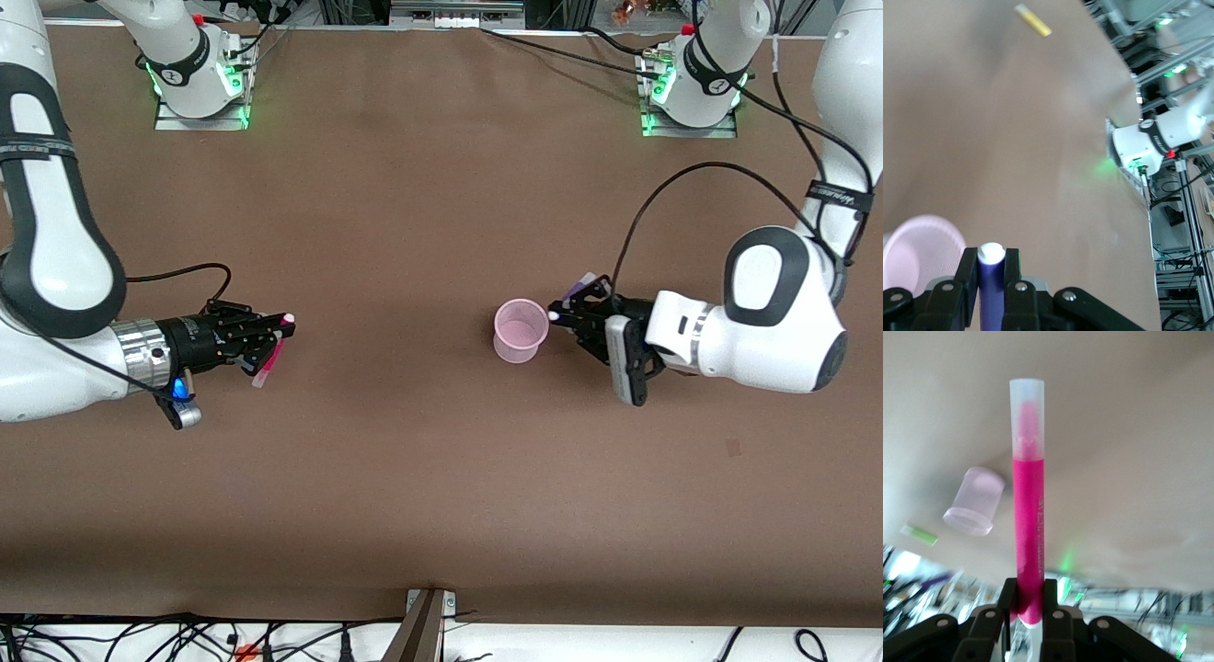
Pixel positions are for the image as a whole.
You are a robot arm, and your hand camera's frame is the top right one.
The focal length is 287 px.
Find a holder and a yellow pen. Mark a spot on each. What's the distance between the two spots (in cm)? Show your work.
Holder: at (907, 268), depth: about 33.3 cm
Yellow pen: at (1032, 19), depth: about 86.0 cm
Difference across the image: about 58.0 cm
Depth difference = 86.0 - 33.3 = 52.7 cm
Straight-line distance = sqrt(difference across the image^2 + depth difference^2) = sqrt(58.0^2 + 52.7^2) = 78.4 cm
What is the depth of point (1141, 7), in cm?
192.5
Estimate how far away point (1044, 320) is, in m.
0.106
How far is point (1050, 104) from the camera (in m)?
0.762
